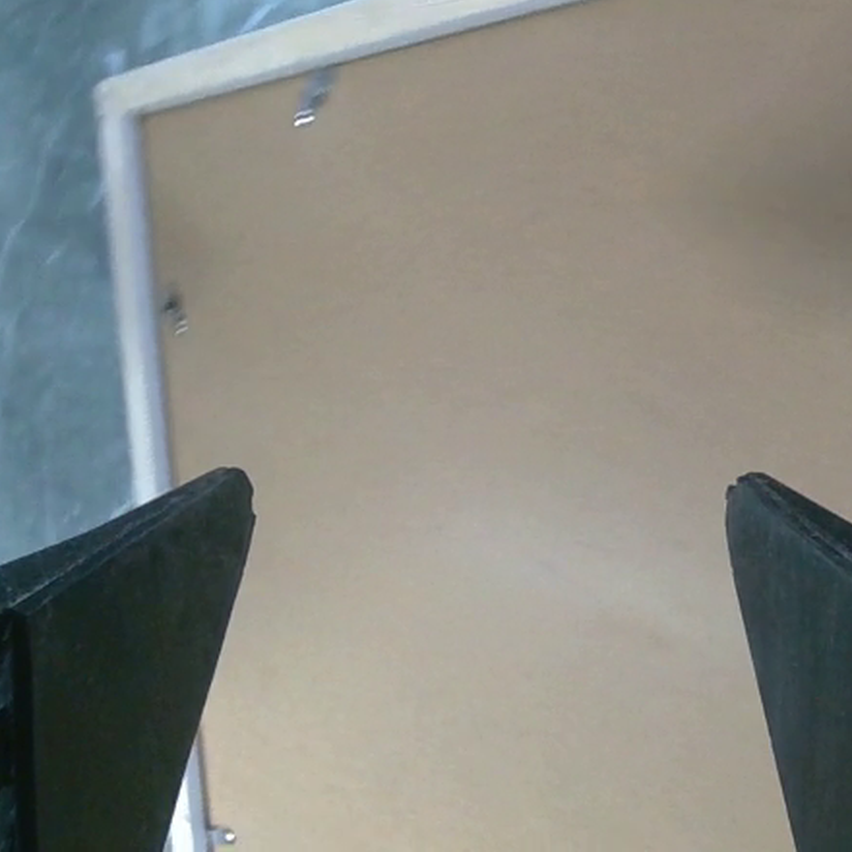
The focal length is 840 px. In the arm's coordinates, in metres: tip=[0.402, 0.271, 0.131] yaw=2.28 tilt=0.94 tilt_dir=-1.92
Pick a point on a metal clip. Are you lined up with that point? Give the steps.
Metal clip: pixel (320, 86)
Where the gripper would land if lowered straight down: (726, 417)
Error right in the image ≈ -0.154 m
Error up in the image ≈ 0.114 m
Image right, in the arm's axes = (cos(yaw), sin(yaw)) = (cos(2.28), sin(2.28)) = (-0.651, 0.759)
Image up, in the arm's axes = (-sin(yaw), cos(yaw)) = (-0.759, -0.651)
Move = error right × image right + error up × image up = -0.154 × (-0.651, 0.759) + 0.114 × (-0.759, -0.651) = (0.014, -0.191) m
New position = tip + move = (0.402, 0.271) + (0.014, -0.191) = (0.416, 0.080) m
Length of the move = √(0.014² + (-0.191)²) = 0.192 m
Lined up (within 0.02 m)? 0.192 ≥ 0.02, so no
